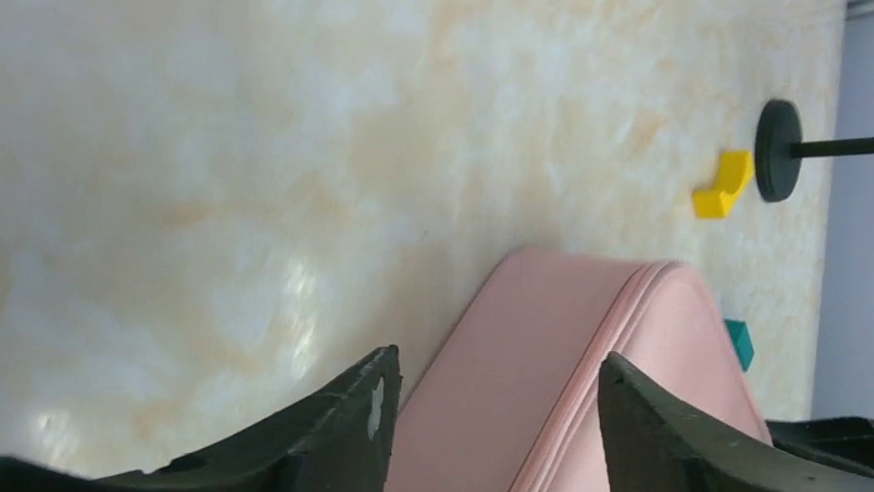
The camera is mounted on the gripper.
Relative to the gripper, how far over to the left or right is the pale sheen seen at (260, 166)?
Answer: 0.091 m left
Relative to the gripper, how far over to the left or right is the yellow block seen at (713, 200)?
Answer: 0.187 m right
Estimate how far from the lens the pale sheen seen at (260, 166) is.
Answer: 0.210 m
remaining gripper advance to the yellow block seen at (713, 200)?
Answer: 0.280 m
